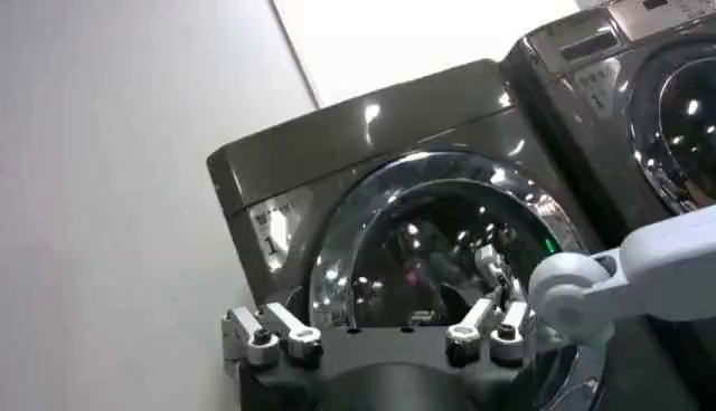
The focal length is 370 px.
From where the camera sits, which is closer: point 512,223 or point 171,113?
point 512,223

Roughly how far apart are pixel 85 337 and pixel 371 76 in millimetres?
1600

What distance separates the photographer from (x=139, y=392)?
49.26 inches

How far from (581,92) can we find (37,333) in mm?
1798

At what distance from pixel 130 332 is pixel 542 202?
1381 millimetres

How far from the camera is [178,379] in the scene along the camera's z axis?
4.202 feet

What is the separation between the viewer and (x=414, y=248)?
710 mm

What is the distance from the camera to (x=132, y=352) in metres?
1.283

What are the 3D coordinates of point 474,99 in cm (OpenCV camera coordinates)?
(24.9, -23.7, 79.1)

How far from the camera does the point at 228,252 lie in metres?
1.432

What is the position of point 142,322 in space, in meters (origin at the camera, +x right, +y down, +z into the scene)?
(-0.777, 0.402, 1.315)

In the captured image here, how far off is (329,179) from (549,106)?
52.5 cm

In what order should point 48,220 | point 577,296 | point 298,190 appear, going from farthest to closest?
point 48,220, point 298,190, point 577,296

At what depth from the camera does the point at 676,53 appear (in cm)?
86.7

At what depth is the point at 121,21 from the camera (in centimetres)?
167.7

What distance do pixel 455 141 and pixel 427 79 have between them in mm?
154

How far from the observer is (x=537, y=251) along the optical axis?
69.8cm

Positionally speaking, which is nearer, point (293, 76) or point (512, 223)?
point (512, 223)

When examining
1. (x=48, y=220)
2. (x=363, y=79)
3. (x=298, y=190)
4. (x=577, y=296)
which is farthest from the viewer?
(x=363, y=79)

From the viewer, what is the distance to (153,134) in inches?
60.53

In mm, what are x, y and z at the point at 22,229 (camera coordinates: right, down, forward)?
(-1238, 71, 1351)

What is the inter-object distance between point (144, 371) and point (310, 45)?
1.578 metres

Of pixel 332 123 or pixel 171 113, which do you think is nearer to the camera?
pixel 332 123
